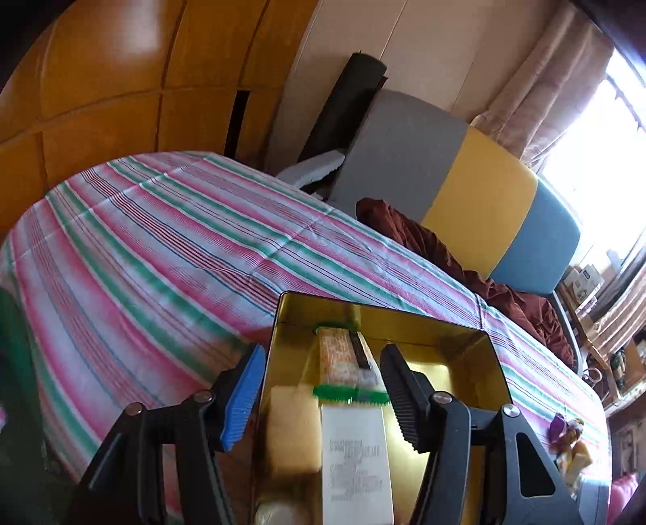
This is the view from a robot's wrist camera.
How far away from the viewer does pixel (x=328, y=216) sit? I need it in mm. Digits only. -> 452
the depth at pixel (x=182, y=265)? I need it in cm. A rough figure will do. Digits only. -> 27
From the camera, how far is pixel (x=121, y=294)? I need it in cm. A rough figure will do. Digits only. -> 21
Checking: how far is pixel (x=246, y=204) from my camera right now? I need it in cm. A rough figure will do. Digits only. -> 40
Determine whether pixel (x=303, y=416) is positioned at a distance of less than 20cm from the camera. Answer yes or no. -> yes
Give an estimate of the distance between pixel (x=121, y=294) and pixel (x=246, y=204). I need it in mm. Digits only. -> 260
